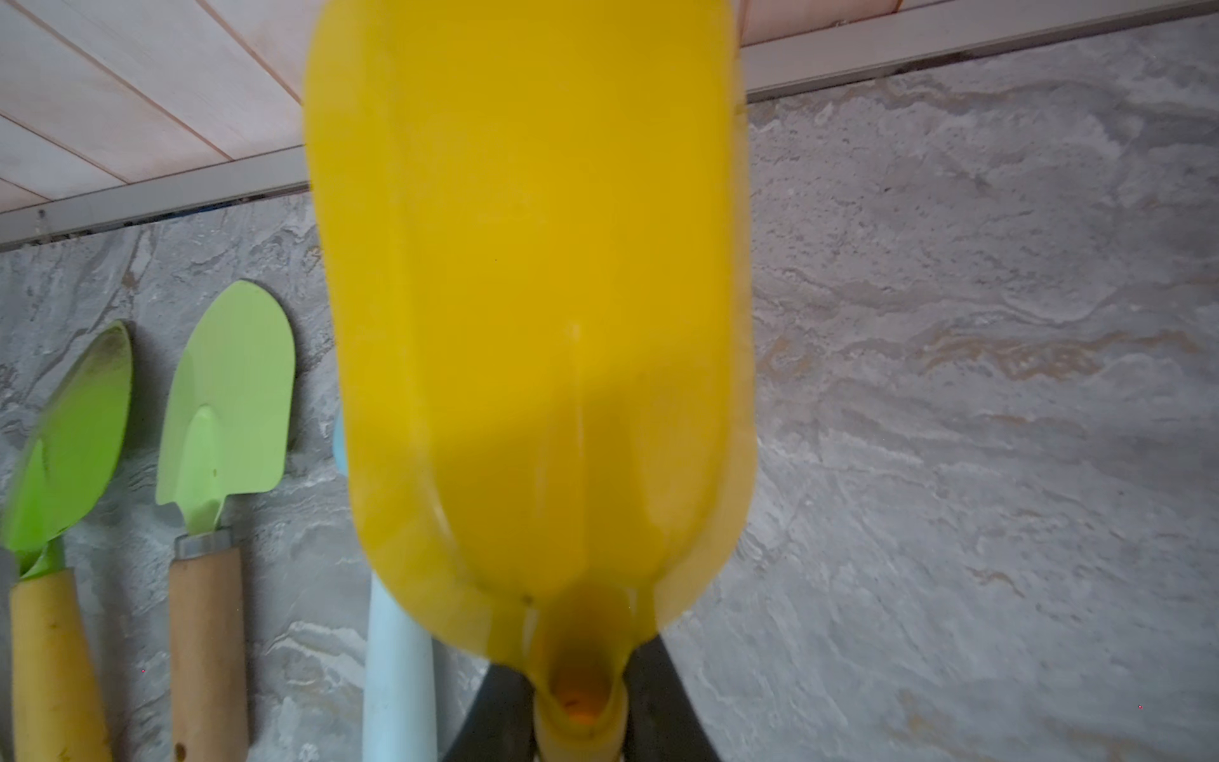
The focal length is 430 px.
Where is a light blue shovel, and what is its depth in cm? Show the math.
Pixel: (400, 678)
Edges: (365, 667), (433, 667)
Apparent span = 433 - 365 = 68 px
Physical span ≈ 2.2 cm
Depth = focal length × physical span / apparent span = 430 × 2.2 / 68 = 13.9 cm
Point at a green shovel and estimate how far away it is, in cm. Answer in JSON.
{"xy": [230, 392], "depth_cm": 18.3}
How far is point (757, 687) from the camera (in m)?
0.143
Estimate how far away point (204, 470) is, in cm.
17.7
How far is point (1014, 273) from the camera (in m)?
0.142
